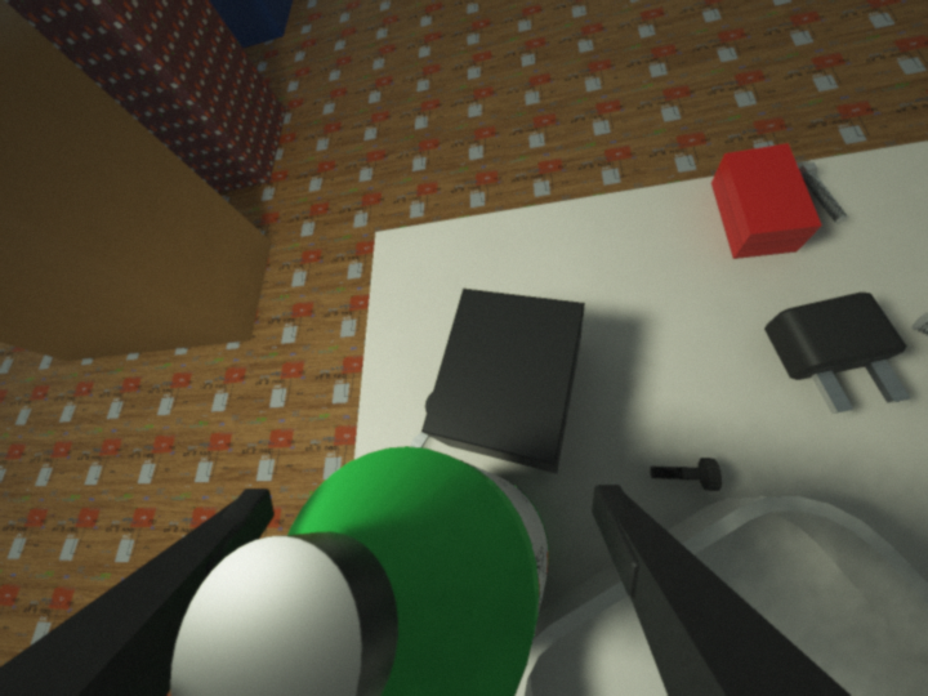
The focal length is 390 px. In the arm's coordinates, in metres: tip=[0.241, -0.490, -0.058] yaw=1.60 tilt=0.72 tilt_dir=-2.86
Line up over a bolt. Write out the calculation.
Bolt: pixel (692, 473)
Going straight down, the gripper lands at: (449, 500)
Error right in the image ≈ 0.092 m
Error up in the image ≈ 0.011 m
Image right, in the arm's axes = (cos(yaw), sin(yaw)) = (cos(1.60), sin(1.60)) = (-0.029, 1.000)
Image up, in the arm's axes = (-sin(yaw), cos(yaw)) = (-1.000, -0.029)
Move = error right × image right + error up × image up = 0.092 × (-0.029, 1.000) + 0.011 × (-1.000, -0.029) = (-0.014, 0.092) m
Target = tip + move = (0.241, -0.490) + (-0.014, 0.092) = (0.227, -0.398) m
Distance to move = √((-0.014)² + 0.092²) = 0.093 m
Lined up before moving (within 0.02 m)? 0.093 ≥ 0.02, so no
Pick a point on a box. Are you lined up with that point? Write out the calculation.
Box: pixel (507, 378)
Going straight down, the gripper lands at: (449, 500)
Error right in the image ≈ 0.014 m
Error up in the image ≈ 0.051 m
Image right, in the arm's axes = (cos(yaw), sin(yaw)) = (cos(1.60), sin(1.60)) = (-0.029, 1.000)
Image up, in the arm's axes = (-sin(yaw), cos(yaw)) = (-1.000, -0.029)
Move = error right × image right + error up × image up = 0.014 × (-0.029, 1.000) + 0.051 × (-1.000, -0.029) = (-0.051, 0.013) m
Target = tip + move = (0.241, -0.490) + (-0.051, 0.013) = (0.190, -0.477) m
Distance to move = √((-0.051)² + 0.013²) = 0.053 m
Lined up (within 0.02 m)? 0.053 ≥ 0.02, so no
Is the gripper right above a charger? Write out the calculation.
Charger: pixel (838, 346)
Going straight down, the gripper lands at: (449, 500)
Error right in the image ≈ 0.157 m
Error up in the image ≈ 0.062 m
Image right, in the arm's axes = (cos(yaw), sin(yaw)) = (cos(1.60), sin(1.60)) = (-0.029, 1.000)
Image up, in the arm's axes = (-sin(yaw), cos(yaw)) = (-1.000, -0.029)
Move = error right × image right + error up × image up = 0.157 × (-0.029, 1.000) + 0.062 × (-1.000, -0.029) = (-0.067, 0.155) m
Target = tip + move = (0.241, -0.490) + (-0.067, 0.155) = (0.174, -0.335) m
Distance to move = √((-0.067)² + 0.155²) = 0.169 m
Lined up (within 0.02 m)? 0.169 ≥ 0.02, so no
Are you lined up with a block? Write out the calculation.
Block: pixel (763, 203)
Going straight down, the gripper lands at: (449, 500)
Error right in the image ≈ 0.149 m
Error up in the image ≈ 0.145 m
Image right, in the arm's axes = (cos(yaw), sin(yaw)) = (cos(1.60), sin(1.60)) = (-0.029, 1.000)
Image up, in the arm's axes = (-sin(yaw), cos(yaw)) = (-1.000, -0.029)
Move = error right × image right + error up × image up = 0.149 × (-0.029, 1.000) + 0.145 × (-1.000, -0.029) = (-0.149, 0.145) m
Target = tip + move = (0.241, -0.490) + (-0.149, 0.145) = (0.092, -0.345) m
Distance to move = √((-0.149)² + 0.145²) = 0.208 m
Lined up (within 0.02 m)? 0.208 ≥ 0.02, so no
